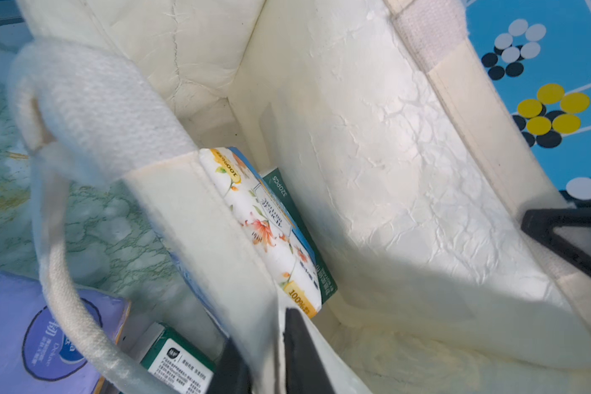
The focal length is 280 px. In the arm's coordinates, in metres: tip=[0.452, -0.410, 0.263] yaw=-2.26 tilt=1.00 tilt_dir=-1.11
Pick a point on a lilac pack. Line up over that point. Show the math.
Lilac pack: at (7, 376)
Going straight down, the gripper lands at: (137, 305)
Offset right in the image ≈ -0.080 m
Offset up in the image ≈ -0.033 m
Image right, in the arm's axes = (cos(yaw), sin(yaw)) = (cos(-2.26), sin(-2.26)) = (-0.636, -0.772)
Image up, in the arm's axes = (-sin(yaw), cos(yaw)) = (0.772, -0.636)
Move = offset right · image right + offset up · image up = -0.080 · (-0.636, -0.772) + (-0.033) · (0.772, -0.636) = (0.025, 0.083) m
Target = tip + move = (0.452, -0.410) + (0.025, 0.083) = (0.477, -0.327) m
Distance to move = √(0.025² + 0.083²) = 0.087 m
Already lined up (within 0.02 m)? 0.087 ≥ 0.02, so no
